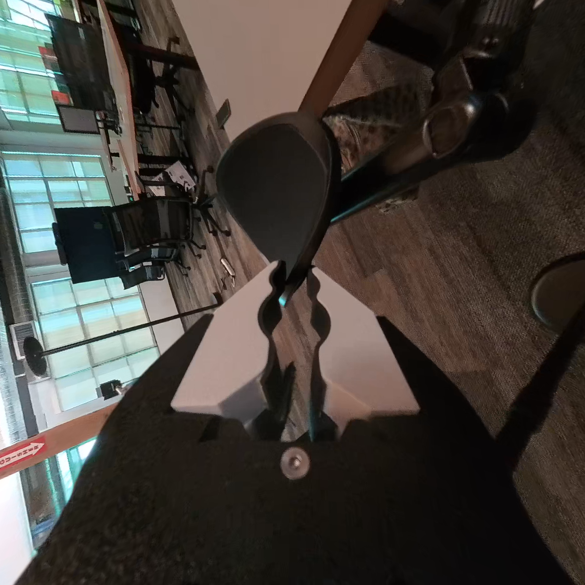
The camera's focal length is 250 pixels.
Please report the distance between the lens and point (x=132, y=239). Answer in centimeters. 207.4 centimeters
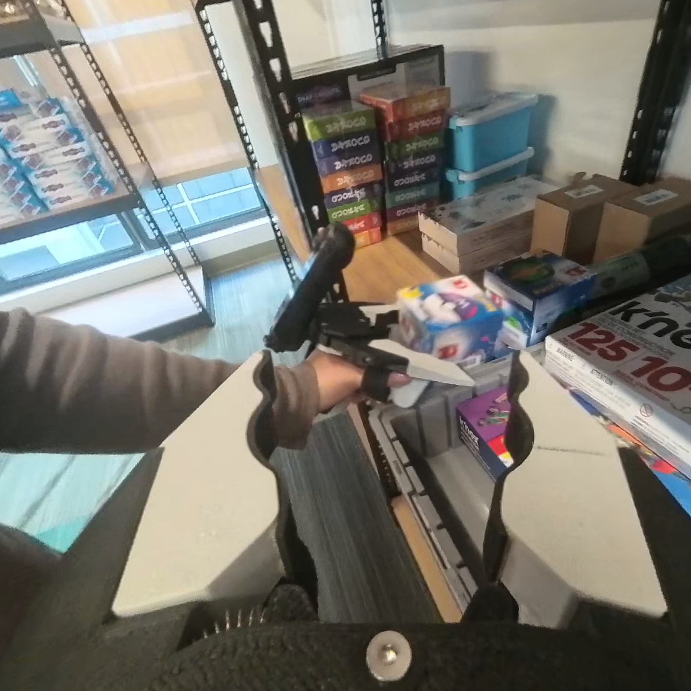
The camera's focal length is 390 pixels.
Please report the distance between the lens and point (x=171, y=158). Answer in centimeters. 230.2 centimeters
